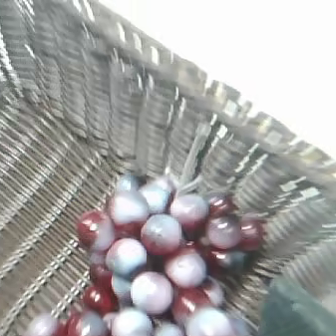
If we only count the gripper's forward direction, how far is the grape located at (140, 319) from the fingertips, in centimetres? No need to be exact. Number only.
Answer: 8
